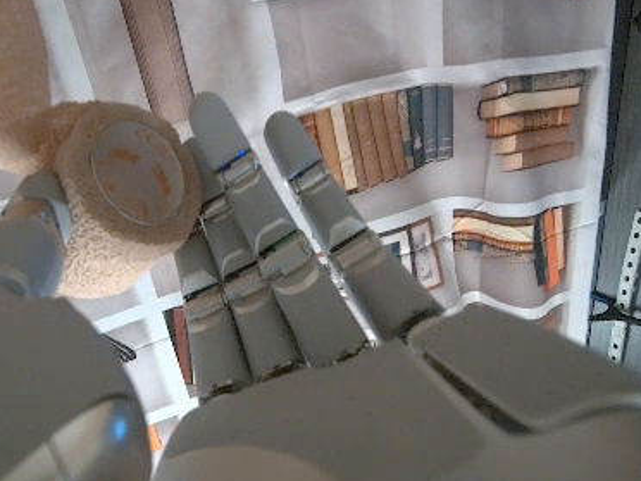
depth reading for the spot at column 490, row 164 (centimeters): 56.8
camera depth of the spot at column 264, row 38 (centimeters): 45.4
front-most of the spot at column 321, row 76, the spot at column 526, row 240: spot at column 321, row 76
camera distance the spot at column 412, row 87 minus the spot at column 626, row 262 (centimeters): -108.3
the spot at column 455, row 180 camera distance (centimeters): 58.6
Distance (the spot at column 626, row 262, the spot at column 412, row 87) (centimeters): 143.5
